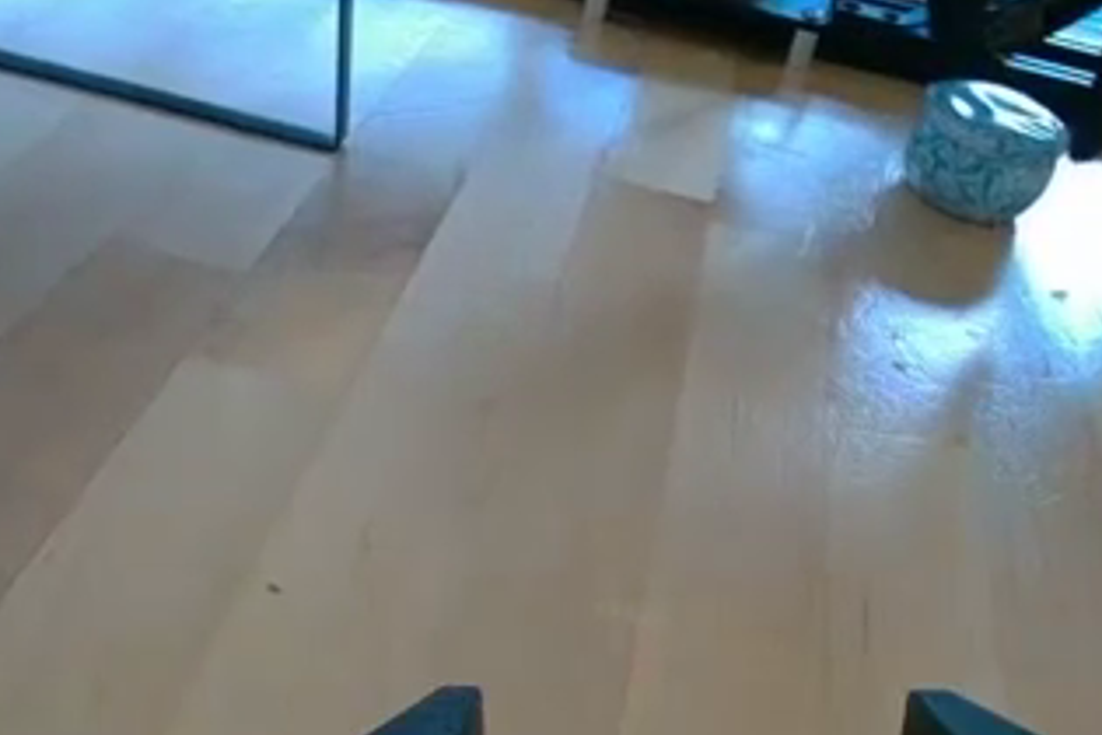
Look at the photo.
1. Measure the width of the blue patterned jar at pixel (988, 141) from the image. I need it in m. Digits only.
0.06
